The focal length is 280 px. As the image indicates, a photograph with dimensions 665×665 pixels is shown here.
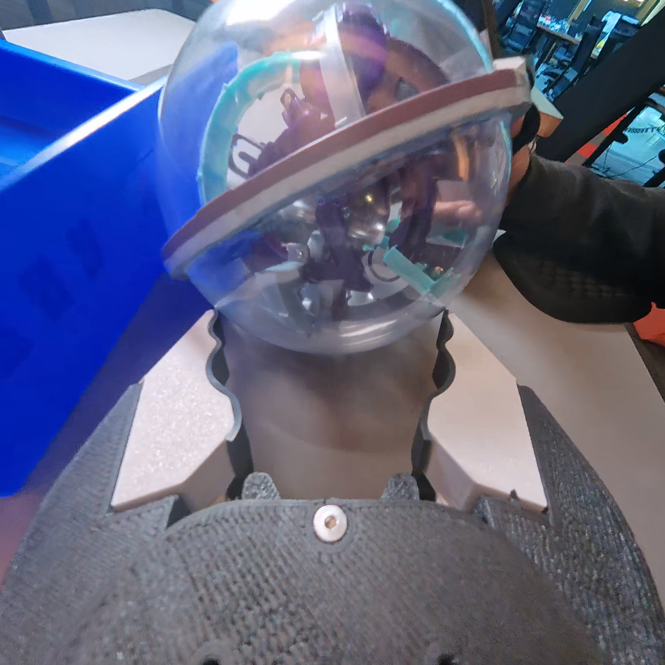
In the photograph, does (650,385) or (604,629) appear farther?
(650,385)

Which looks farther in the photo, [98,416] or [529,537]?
[98,416]

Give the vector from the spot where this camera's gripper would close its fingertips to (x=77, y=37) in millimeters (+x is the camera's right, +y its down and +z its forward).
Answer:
(-324, -360, 202)

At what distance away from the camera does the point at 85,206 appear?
104mm

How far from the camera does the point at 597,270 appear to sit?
29.4cm

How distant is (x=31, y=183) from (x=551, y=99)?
511.6 centimetres

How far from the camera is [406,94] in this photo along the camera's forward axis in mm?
76

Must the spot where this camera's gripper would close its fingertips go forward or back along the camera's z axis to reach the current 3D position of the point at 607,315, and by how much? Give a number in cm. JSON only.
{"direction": "forward", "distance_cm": 13.0}

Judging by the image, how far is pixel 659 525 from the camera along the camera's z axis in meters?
0.18

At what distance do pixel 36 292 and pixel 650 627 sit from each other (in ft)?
0.55

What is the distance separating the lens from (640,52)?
780 mm

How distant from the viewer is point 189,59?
0.275 feet

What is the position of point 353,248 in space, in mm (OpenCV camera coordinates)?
(6, -25, 83)

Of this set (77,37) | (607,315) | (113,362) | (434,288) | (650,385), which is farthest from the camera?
(77,37)

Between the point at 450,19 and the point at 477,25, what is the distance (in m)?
0.20

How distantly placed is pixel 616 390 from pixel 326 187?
309mm

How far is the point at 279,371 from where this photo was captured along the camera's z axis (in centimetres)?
17.4

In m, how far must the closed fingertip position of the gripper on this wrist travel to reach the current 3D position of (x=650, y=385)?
0.31

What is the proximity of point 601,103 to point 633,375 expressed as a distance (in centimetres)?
101.2

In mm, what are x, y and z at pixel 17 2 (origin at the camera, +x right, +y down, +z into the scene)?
(-2022, -2118, 1793)

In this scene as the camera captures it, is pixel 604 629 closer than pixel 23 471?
Yes

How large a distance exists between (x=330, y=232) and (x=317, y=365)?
114 millimetres

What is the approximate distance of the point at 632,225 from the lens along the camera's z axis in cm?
26.1

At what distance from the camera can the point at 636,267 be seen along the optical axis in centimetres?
28.0

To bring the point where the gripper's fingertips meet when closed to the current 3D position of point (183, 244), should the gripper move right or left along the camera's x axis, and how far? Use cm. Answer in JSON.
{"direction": "left", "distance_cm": 4.2}

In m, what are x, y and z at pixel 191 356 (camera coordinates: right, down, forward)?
(-0.049, 0.008, 0.097)

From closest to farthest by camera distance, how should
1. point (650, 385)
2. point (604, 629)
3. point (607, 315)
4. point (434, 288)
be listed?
point (604, 629) < point (434, 288) < point (650, 385) < point (607, 315)
